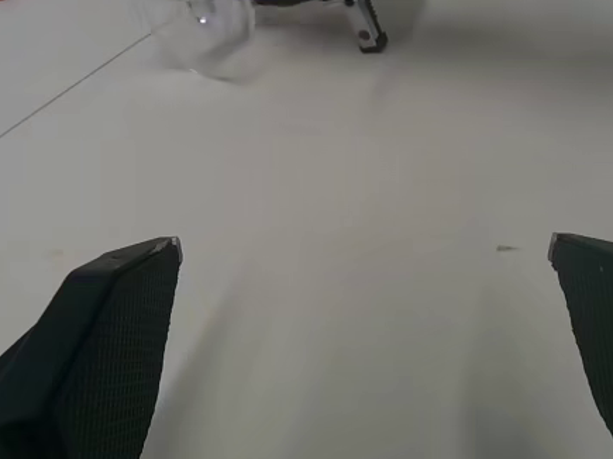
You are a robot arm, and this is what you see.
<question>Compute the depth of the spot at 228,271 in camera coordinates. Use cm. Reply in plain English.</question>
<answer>Looking through the camera, the spot at 228,271 is about 17.7 cm away.</answer>
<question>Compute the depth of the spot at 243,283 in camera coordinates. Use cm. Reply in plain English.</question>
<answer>Looking through the camera, the spot at 243,283 is about 17.2 cm away.</answer>
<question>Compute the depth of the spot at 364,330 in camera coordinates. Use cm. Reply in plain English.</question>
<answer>Looking through the camera, the spot at 364,330 is about 15.6 cm away.</answer>
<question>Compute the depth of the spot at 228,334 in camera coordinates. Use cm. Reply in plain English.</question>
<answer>Looking through the camera, the spot at 228,334 is about 15.9 cm away.</answer>
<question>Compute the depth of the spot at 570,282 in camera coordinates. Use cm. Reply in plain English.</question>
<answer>Looking through the camera, the spot at 570,282 is about 9.8 cm away.</answer>
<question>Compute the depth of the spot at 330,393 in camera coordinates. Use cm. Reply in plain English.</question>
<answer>Looking through the camera, the spot at 330,393 is about 14.3 cm away.</answer>
